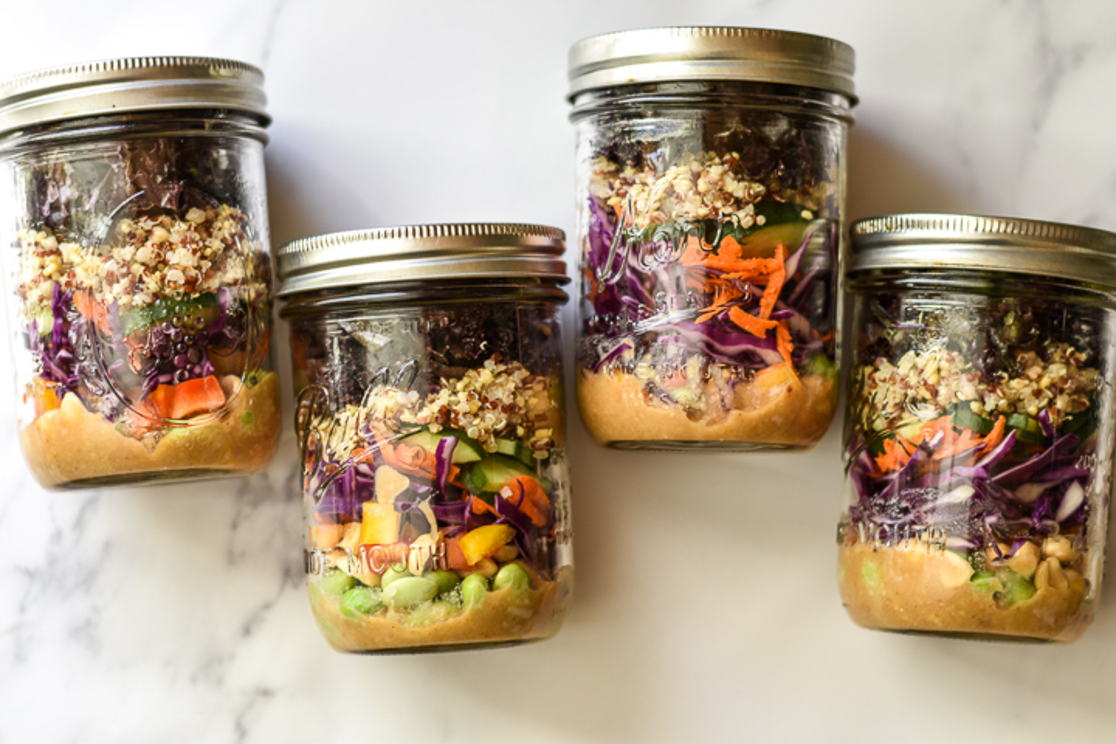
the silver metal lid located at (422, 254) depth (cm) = 48.6
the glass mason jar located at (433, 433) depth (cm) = 48.2
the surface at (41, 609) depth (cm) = 56.9
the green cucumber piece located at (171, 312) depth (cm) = 49.0
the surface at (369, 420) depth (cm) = 48.6
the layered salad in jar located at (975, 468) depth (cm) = 48.5
